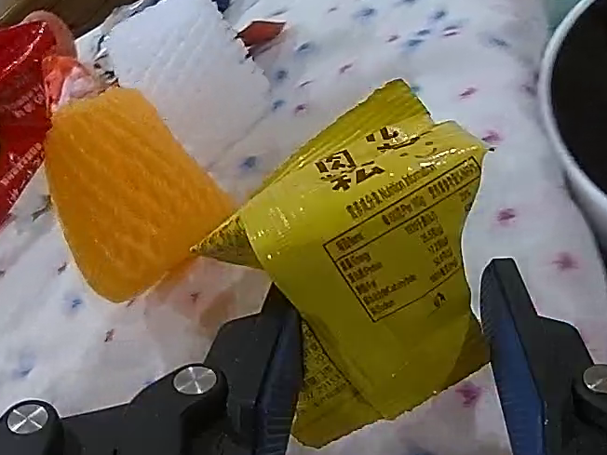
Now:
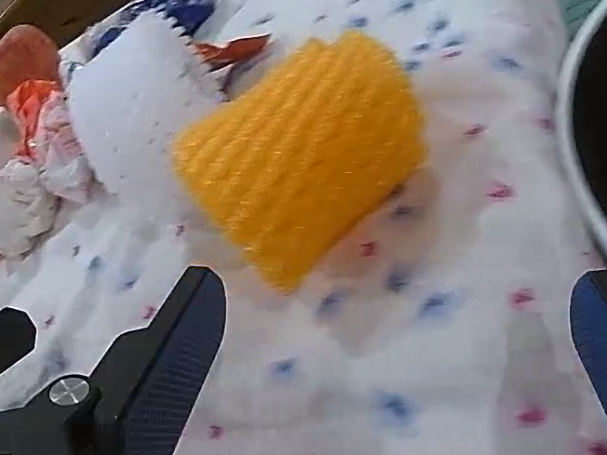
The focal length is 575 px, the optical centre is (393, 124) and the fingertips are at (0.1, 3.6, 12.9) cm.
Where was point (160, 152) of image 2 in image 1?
[186, 109]
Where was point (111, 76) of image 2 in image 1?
[141, 40]
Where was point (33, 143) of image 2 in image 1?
[56, 109]
